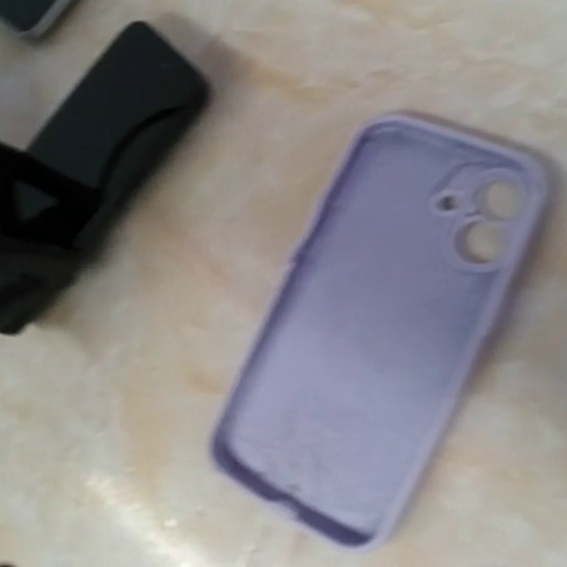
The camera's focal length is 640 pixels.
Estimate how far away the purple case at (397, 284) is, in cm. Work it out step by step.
Physical size ≈ 15.3 cm
Endpoints: (288, 510), (470, 135)
Apparent size = √((470 − 288)² + (510 − 135)²) = 417 px
Depth = focal length × physical size / apparent size = 640 × 15.3 / 417 = 23.5 cm
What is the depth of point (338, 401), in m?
0.225
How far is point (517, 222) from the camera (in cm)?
22.3
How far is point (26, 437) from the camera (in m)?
0.273
